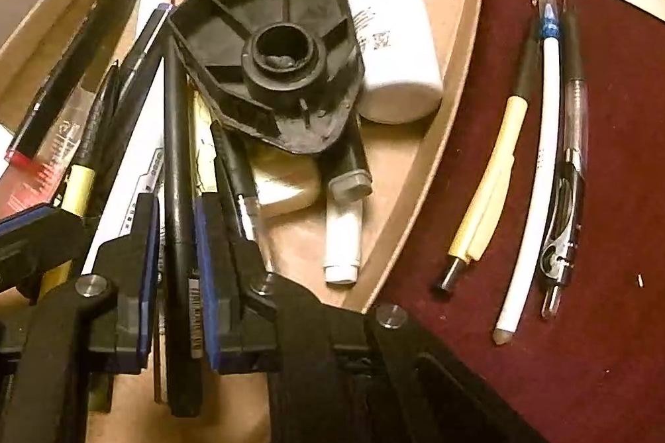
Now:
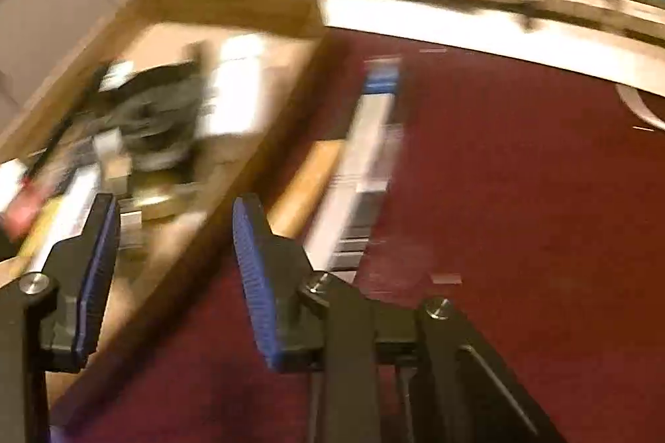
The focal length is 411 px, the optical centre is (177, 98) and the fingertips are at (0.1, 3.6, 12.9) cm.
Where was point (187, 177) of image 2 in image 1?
[342, 152]
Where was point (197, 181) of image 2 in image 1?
[354, 158]
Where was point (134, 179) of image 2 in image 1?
[243, 160]
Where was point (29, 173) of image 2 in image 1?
[27, 141]
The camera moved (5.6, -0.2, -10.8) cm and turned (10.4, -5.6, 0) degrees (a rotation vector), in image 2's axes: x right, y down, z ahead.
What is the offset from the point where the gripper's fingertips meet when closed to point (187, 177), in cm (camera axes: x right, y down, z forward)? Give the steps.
In image 1: (342, 152)
Lens distortion: small
With the camera's turn undone = (342, 152) rotated by (-10.4, 5.6, 0) degrees = (399, 235)
Parallax in x = 399 − 187 = 212 px
Pixels from centre = 399 − 177 = 222 px
Depth = (focal length × move right − pixels from centre × move ahead) ÷ parallax = (411 × 5.6 − 222 × (-10.8)) ÷ 212 = (2301.6 − (-2397.6)) ÷ 212 = 4699.2 ÷ 212 = 22.2 cm
Right of the camera = (x − centre x) × depth ÷ focal length = (187 − 177) × 22.2 ÷ 411 = 0.5 cm
Down from the camera = (y − centre y) × depth ÷ focal length = (177 − 98) × 22.2 ÷ 411 = 4.3 cm
From the fingertips = (right, down, depth) − fingertips = (0.5, 4.3, 22.2) − (0.1, 3.6, 12.9) = (0.4, 0.7, 9.3) cm
If I closed now, would that point be between the fingertips? no
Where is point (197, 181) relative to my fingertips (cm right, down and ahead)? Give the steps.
In image 1: (354, 158)
Lens distortion: large, but it mostly cancels out here
With the camera's turn undone = (354, 158) rotated by (-10.4, 5.6, 0) degrees = (414, 242)
Parallax in x = 414 − 197 = 217 px
Pixels from centre = 414 − 177 = 237 px
Depth = (focal length × move right − pixels from centre × move ahead) ÷ parallax = (411 × 5.6 − 237 × (-10.8)) ÷ 217 = (2301.6 − (-2559.6)) ÷ 217 = 4861.2 ÷ 217 = 22.4 cm
Right of the camera = (x − centre x) × depth ÷ focal length = (197 − 177) × 22.4 ÷ 411 = 1.1 cm
Down from the camera = (y − centre y) × depth ÷ focal length = (181 − 98) × 22.4 ÷ 411 = 4.5 cm
From the fingertips = (right, down, depth) − fingertips = (1.1, 4.5, 22.4) − (0.1, 3.6, 12.9) = (1.0, 0.9, 9.5) cm
If I closed now, would that point be between the fingertips? no
